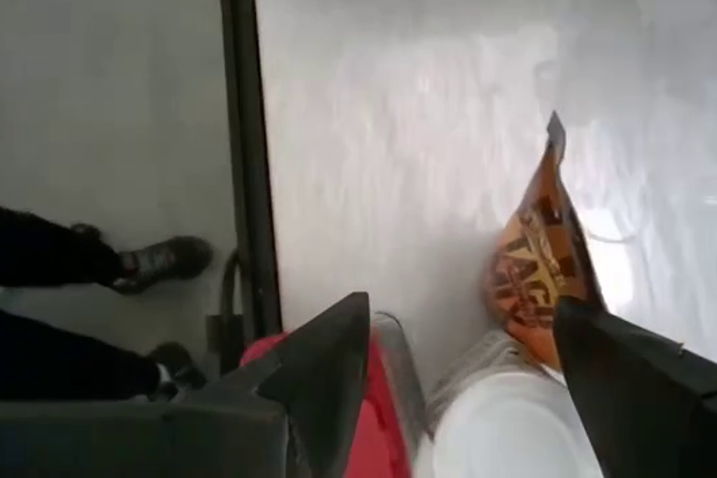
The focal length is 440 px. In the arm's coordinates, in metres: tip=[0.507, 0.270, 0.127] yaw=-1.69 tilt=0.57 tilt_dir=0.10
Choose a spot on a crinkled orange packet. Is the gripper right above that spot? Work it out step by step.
Crinkled orange packet: at (540, 267)
Spot straight below the gripper: (475, 318)
Gap right in the image: about 0.023 m
Gap up in the image: about 0.014 m
Image right, in the arm's axes = (cos(yaw), sin(yaw)) = (cos(-1.69), sin(-1.69)) = (-0.119, -0.993)
Image up, in the arm's axes = (-sin(yaw), cos(yaw)) = (0.993, -0.119)
Move = gap right * image right + gap up * image up = 0.023 * (-0.119, -0.993) + 0.014 * (0.993, -0.119) = (0.011, -0.025) m
New position = tip + move = (0.507, 0.270) + (0.011, -0.025) = (0.518, 0.245) m
Distance to move = sqrt(0.011^2 + (-0.025)^2) = 0.027 m
Lined up (within 0.02 m)? 0.027 >= 0.02, so no
